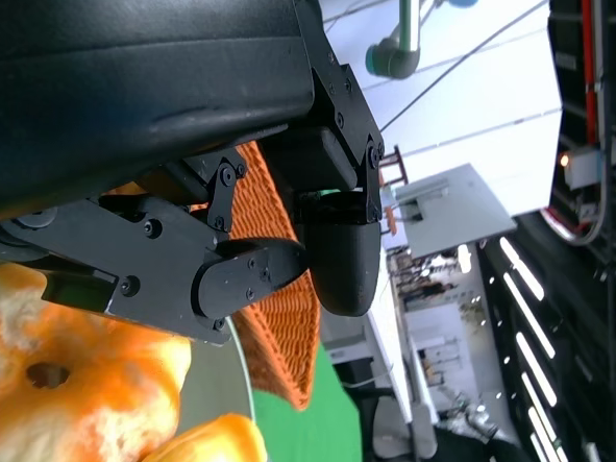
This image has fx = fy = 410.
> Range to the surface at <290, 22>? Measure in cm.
8.2 centimetres.
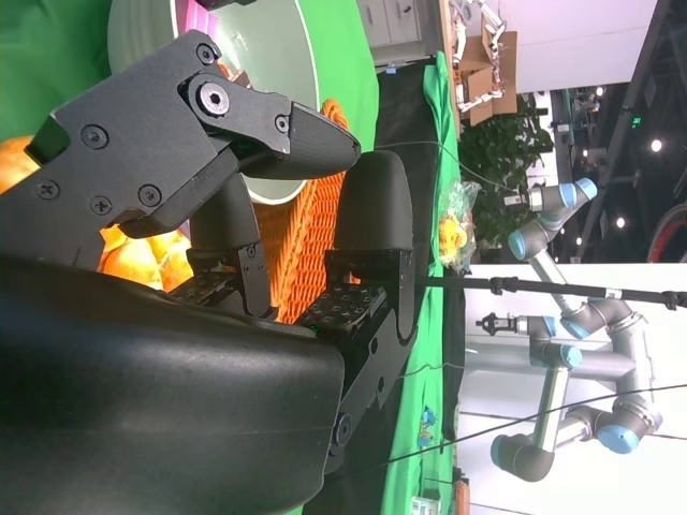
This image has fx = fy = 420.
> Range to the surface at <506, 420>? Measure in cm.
180.8 centimetres.
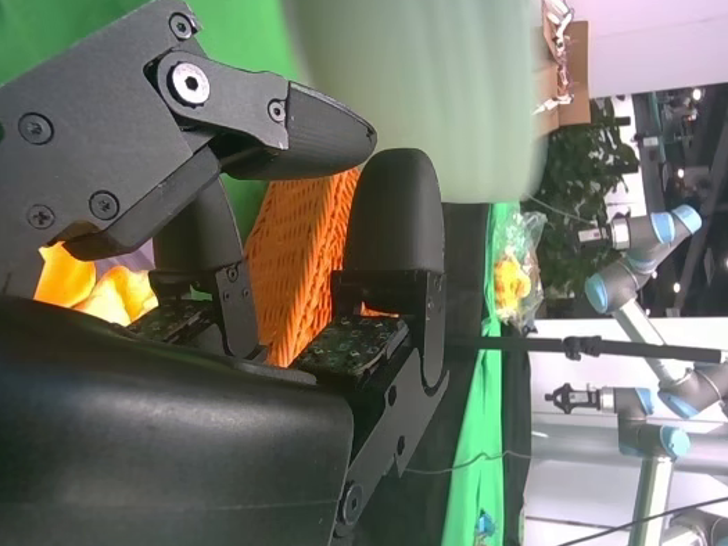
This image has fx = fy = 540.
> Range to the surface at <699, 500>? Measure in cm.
153.3 centimetres.
